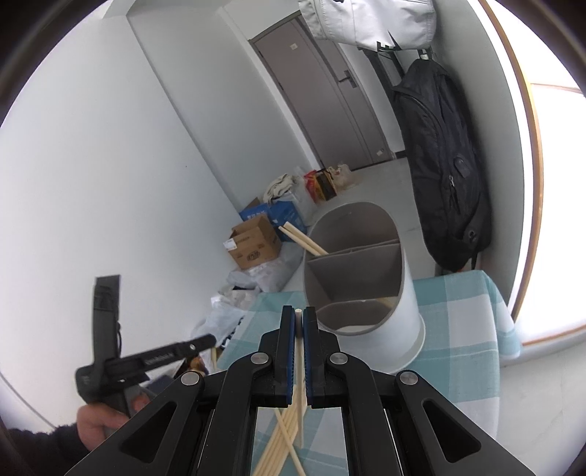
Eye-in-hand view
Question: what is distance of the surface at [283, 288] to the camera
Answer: 122.3 centimetres

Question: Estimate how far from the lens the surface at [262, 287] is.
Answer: 115.0 centimetres

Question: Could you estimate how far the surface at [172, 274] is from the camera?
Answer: 102.5 centimetres

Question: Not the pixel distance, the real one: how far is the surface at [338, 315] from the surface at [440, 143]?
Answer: 31.9 centimetres

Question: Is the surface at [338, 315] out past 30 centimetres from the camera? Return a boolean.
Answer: false

